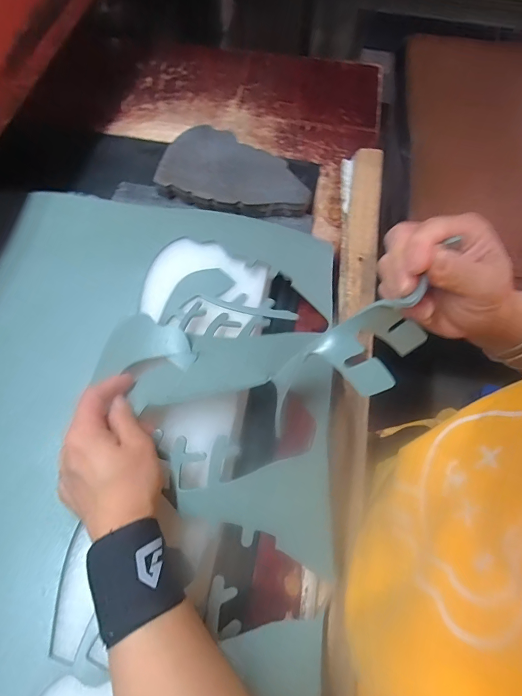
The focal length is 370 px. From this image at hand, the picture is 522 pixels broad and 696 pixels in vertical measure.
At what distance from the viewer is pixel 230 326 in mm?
348

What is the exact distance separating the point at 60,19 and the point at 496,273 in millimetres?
554

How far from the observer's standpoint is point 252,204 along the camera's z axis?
0.443 m

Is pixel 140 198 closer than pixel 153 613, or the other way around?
pixel 153 613

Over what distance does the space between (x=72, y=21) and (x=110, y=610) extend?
2.012ft

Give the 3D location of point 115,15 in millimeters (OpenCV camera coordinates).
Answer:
(-264, -604, 666)

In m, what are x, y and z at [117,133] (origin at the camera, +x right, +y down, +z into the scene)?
(-0.207, -0.309, 0.529)

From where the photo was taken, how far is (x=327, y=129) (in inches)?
21.38

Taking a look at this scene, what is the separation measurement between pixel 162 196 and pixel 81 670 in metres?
0.470

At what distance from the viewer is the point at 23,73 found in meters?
0.406

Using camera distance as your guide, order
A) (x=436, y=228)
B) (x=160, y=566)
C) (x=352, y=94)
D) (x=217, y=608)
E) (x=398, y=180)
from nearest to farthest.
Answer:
(x=436, y=228), (x=160, y=566), (x=217, y=608), (x=352, y=94), (x=398, y=180)

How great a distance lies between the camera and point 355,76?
1.957 ft

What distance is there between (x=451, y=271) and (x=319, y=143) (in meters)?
0.415

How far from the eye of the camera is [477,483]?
204 mm

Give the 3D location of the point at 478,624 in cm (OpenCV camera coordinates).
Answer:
(9.3, 11.8, 15.7)

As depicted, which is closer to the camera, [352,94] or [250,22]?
[352,94]

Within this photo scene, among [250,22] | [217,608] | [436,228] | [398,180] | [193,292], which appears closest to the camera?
[436,228]

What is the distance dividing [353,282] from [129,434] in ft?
0.914

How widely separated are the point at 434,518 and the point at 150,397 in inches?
8.42

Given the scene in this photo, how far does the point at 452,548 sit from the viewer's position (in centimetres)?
19.3

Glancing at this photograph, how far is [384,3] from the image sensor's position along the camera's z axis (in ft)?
4.351

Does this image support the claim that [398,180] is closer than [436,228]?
No

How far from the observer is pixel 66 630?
260 millimetres
